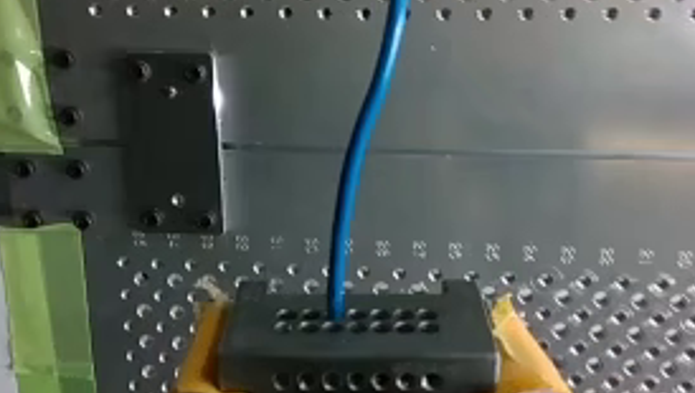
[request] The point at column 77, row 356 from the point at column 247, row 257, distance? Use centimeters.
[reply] about 12.7 cm
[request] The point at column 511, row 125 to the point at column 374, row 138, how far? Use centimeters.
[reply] about 7.1 cm
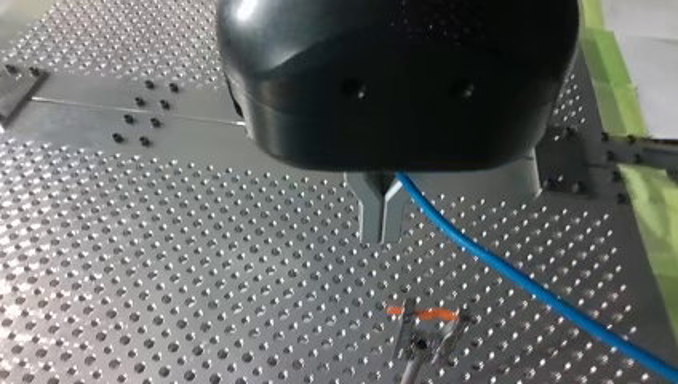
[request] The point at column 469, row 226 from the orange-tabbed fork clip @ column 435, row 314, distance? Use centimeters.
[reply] about 24.6 cm
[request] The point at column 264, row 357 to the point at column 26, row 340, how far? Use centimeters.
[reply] about 19.1 cm
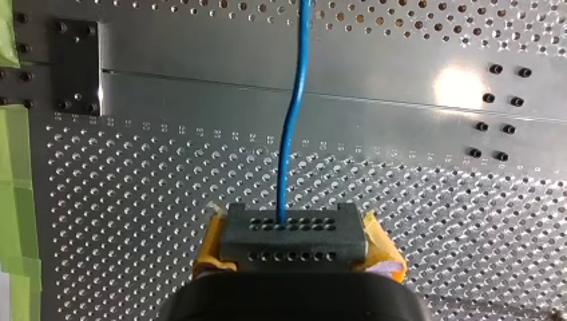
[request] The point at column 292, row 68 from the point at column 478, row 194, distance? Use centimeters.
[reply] about 25.4 cm
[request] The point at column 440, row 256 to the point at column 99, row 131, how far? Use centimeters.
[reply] about 42.3 cm
